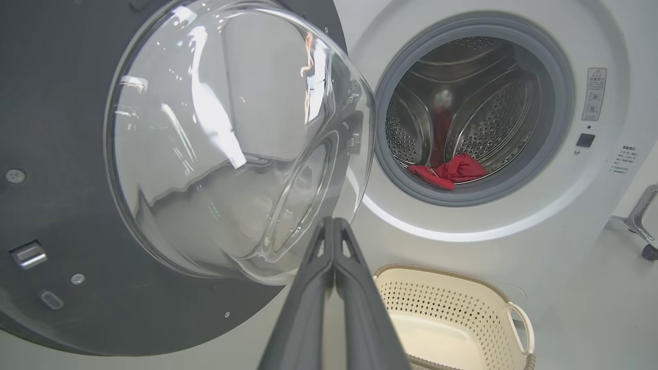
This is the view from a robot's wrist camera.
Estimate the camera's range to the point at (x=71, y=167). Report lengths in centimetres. 12.7 cm
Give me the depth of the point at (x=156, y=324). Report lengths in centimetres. 18.7 cm
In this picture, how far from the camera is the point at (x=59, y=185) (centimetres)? 12.4 cm
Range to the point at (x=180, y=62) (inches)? 5.7 in
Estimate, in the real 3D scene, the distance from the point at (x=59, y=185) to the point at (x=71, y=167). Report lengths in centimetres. 1.1 cm
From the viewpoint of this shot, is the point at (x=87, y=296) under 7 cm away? no
